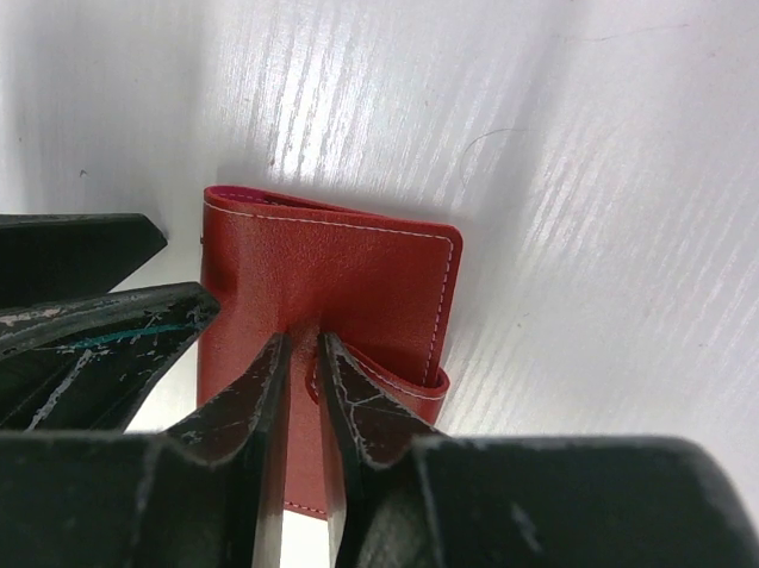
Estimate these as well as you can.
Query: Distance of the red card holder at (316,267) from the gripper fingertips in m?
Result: about 0.022 meters
